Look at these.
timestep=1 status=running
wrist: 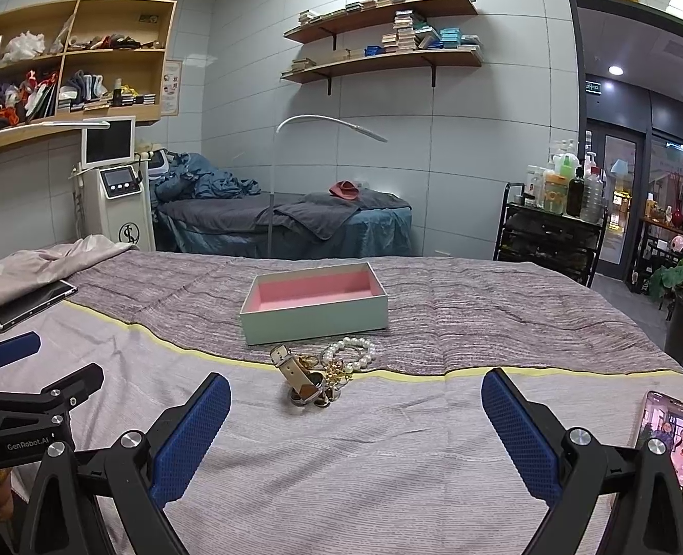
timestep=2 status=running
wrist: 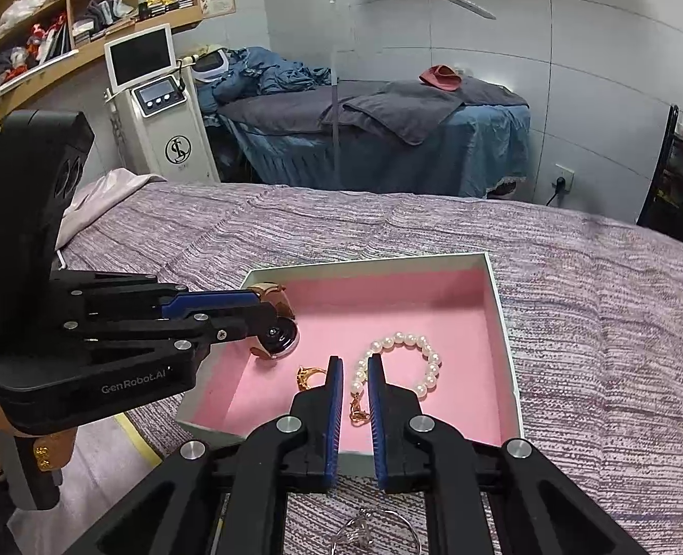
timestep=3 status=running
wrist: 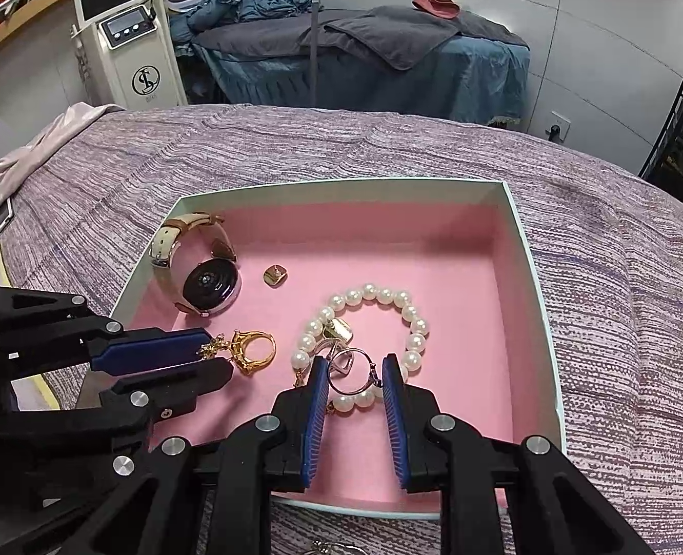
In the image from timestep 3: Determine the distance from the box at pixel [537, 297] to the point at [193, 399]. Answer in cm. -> 13.6 cm
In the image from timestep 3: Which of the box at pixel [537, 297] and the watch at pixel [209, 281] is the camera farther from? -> the watch
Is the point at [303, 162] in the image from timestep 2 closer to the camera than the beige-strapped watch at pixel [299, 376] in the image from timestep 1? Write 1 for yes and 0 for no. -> 0
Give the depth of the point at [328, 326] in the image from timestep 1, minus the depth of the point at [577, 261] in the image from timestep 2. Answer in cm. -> 17.4 cm
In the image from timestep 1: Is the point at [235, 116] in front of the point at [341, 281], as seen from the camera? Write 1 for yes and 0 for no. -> 0
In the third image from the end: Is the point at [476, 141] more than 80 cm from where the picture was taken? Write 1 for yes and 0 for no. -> 1
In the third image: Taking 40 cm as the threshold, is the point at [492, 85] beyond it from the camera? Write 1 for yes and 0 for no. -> 1
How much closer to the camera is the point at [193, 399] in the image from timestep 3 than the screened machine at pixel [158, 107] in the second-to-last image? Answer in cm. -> 96.1 cm
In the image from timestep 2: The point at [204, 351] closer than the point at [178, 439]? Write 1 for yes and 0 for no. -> 1
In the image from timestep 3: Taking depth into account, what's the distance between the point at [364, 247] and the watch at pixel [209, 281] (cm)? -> 9.8 cm
